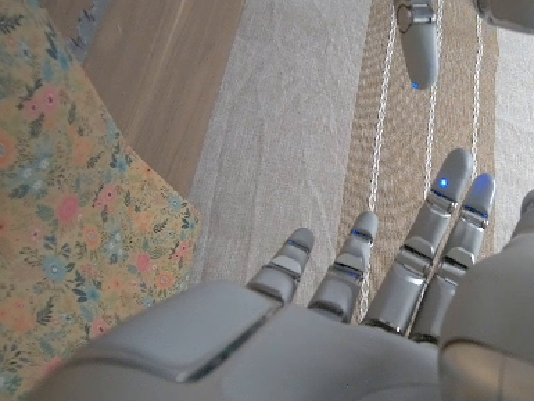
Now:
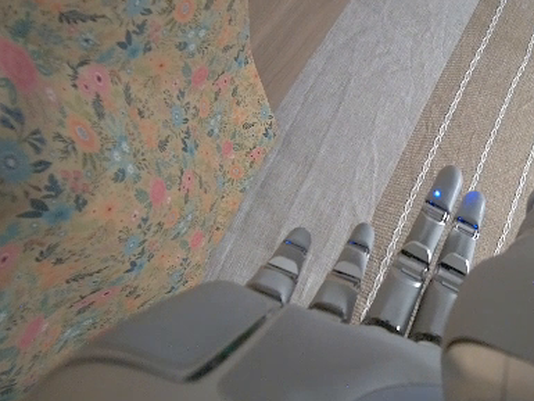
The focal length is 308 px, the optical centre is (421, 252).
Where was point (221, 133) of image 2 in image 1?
[128, 251]
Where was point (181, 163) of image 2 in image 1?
[81, 318]
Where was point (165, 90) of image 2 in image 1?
[23, 249]
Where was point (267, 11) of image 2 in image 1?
[132, 95]
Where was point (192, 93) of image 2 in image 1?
[67, 230]
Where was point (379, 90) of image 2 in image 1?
[298, 125]
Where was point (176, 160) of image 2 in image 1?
[74, 319]
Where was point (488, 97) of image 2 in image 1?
[414, 91]
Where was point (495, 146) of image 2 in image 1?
[437, 138]
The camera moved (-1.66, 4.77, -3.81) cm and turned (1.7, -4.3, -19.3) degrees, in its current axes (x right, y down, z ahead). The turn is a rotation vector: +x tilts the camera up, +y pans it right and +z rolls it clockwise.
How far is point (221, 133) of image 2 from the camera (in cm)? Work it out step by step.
Same point in image 1: (128, 251)
Lens distortion: small, but non-square pixels can throw off triangulation
Depth by eye: about 38.3 cm
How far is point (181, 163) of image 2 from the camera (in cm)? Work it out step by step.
Same point in image 1: (81, 318)
Lens distortion: small, but non-square pixels can throw off triangulation
Depth by eye: about 29.9 cm
